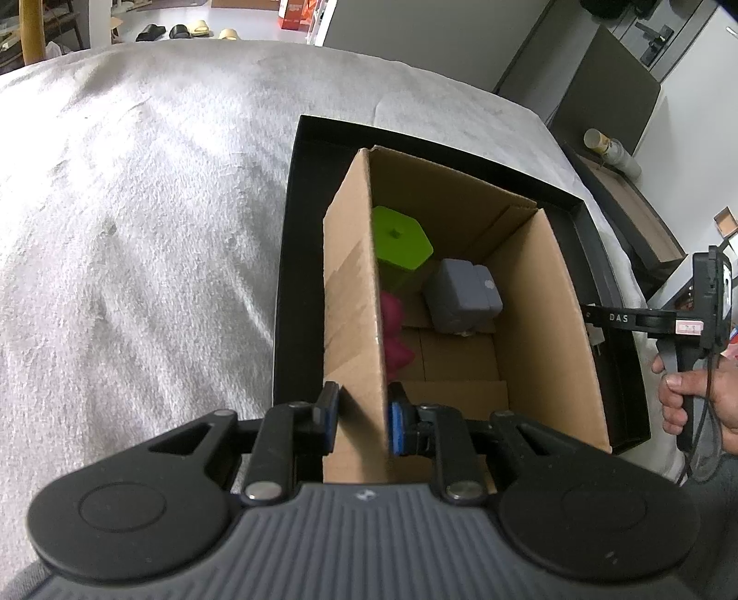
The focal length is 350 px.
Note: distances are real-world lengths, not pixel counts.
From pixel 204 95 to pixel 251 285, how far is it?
1.025 ft

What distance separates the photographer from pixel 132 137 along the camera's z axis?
0.934ft

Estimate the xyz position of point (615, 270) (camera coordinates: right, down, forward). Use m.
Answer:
(0.375, -0.055, 0.412)

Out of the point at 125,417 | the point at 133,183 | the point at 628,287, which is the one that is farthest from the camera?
the point at 628,287

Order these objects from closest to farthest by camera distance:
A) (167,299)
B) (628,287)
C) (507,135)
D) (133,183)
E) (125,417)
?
(125,417), (167,299), (133,183), (628,287), (507,135)

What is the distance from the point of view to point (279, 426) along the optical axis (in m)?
0.09

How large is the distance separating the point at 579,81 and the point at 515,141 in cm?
41.1

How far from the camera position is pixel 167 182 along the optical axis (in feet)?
0.86

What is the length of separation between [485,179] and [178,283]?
35.9 centimetres

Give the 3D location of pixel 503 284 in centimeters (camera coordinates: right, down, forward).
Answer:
(11.0, -1.8, 25.4)

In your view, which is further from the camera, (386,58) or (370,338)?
(386,58)

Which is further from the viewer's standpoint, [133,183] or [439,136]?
[439,136]

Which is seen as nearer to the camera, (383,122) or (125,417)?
(125,417)

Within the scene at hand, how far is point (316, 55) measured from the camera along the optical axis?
0.48 m

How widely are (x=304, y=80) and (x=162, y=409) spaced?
0.47 metres

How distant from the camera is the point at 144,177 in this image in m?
0.26

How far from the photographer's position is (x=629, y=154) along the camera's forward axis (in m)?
0.74

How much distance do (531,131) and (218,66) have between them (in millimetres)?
590

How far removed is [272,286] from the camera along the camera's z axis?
0.24 m

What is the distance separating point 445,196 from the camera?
0.22 m

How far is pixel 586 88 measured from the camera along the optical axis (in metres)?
0.62

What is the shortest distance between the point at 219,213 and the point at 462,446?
25.6cm

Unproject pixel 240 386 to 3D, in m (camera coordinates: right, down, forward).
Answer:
(-0.079, 0.050, 0.205)
